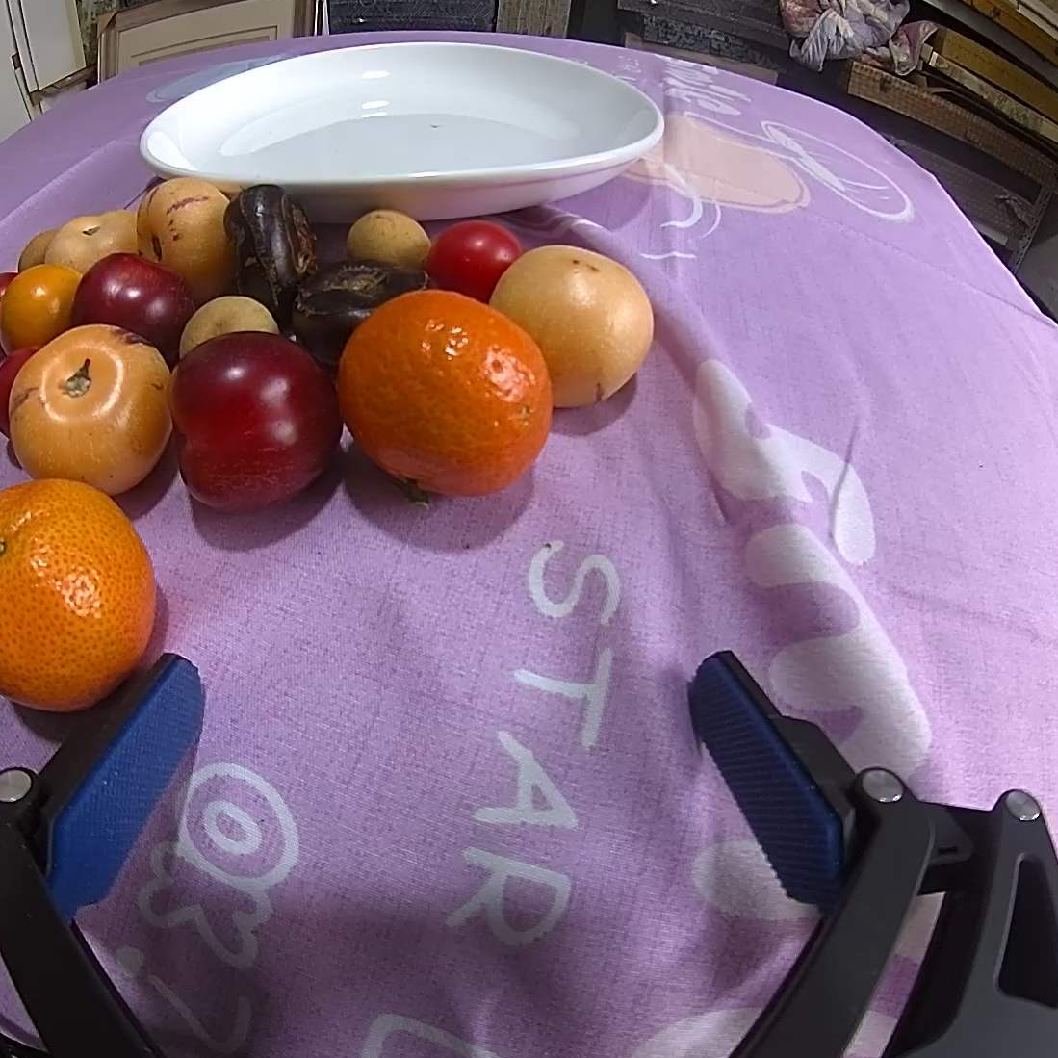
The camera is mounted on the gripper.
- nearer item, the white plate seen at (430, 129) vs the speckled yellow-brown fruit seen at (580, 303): The speckled yellow-brown fruit
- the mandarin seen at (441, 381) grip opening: 4.5 centimeters
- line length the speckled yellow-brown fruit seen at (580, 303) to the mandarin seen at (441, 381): 5.3 centimeters
